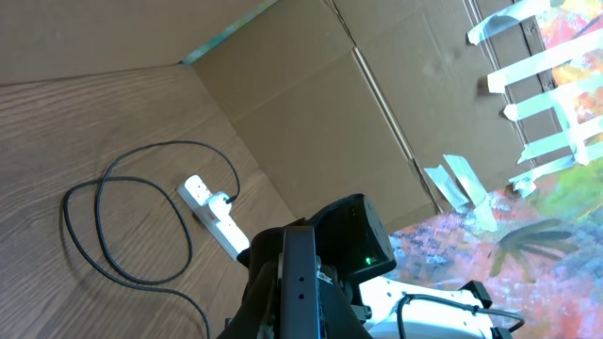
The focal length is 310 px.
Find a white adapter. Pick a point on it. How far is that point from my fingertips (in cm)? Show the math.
Where the fingertips would meet: at (299, 278), depth ≈ 9.5 cm
White adapter: at (208, 203), depth ≈ 60.7 cm
Ahead = object depth − fingertip depth = 60.7 − 9.5 = 51.2 cm
Right of the fingertips ≈ -18.5 cm
Down from the fingertips ≈ 3.4 cm
Straight-line distance = √(ahead² + right² + down²) = √(51.2² + (-18.5)² + 3.4²) = 54.5 cm
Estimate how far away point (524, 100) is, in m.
0.844
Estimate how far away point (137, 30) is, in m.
0.512
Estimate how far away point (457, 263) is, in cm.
107.7
